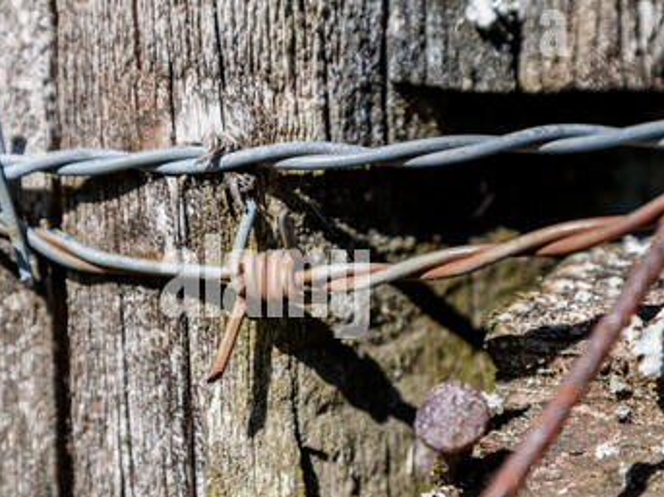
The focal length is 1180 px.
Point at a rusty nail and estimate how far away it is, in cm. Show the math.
Location: (452, 418)
Endpoints: (422, 441), (479, 393)
Span in the image = sqrt((479 - 422)^2 + (441 - 393)^2) = 75 px
Real span ≈ 1.1 cm
Distance from the camera = focal length * real span / span in the image = 1180 * 1.1 / 75 = 17.3 cm
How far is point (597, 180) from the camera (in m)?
0.241
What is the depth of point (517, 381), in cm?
19.5
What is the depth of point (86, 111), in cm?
19.3
